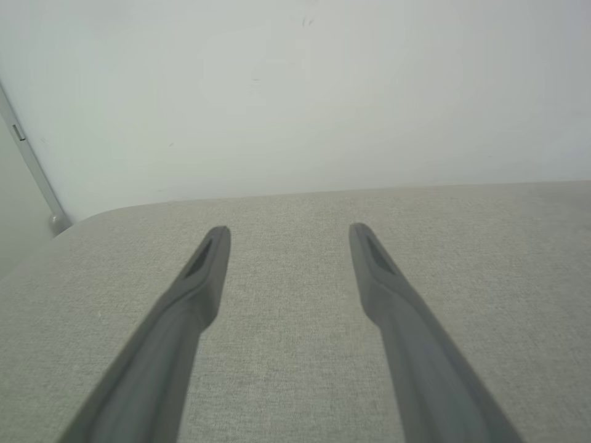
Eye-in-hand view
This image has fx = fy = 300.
**Estimate depth: the metal rail located at x=28, y=160. Tell me briefly.**
I'd estimate 70.0 cm.

**Tell me if point x=577, y=157 is beyond 90 cm from the camera. Return a boolean.**
false

**Point x=565, y=188 further away than point x=284, y=47? Return a boolean.**
false

**Of point x=487, y=240 and point x=218, y=76, which lies nearer to the camera? Tell me briefly.**
Point x=487, y=240.

